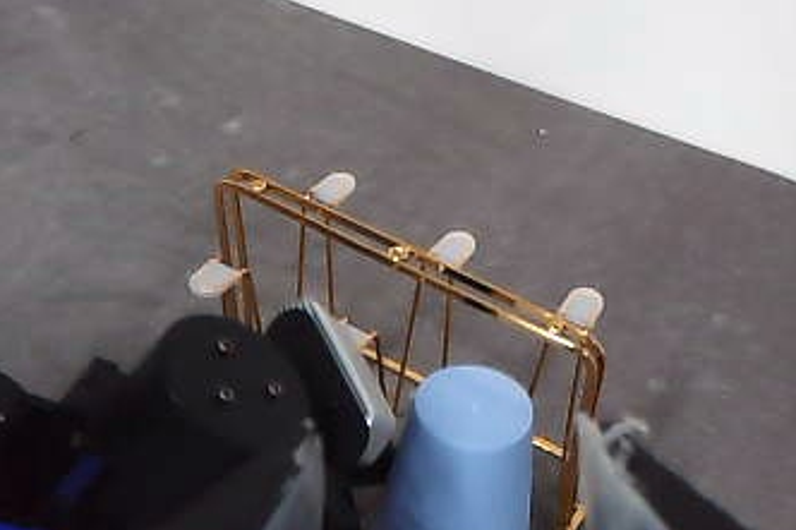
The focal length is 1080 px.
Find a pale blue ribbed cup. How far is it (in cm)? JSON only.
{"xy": [461, 478], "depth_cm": 48.2}
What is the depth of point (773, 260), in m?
0.819
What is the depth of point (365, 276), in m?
0.764
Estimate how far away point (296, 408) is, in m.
0.410
